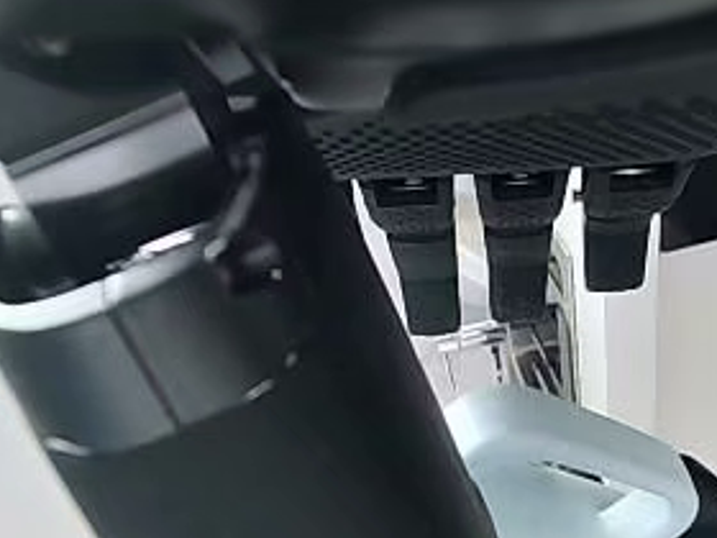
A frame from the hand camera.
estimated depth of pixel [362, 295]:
68 mm
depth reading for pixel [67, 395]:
61 mm
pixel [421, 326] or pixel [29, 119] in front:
pixel [29, 119]
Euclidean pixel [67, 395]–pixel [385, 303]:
29 mm
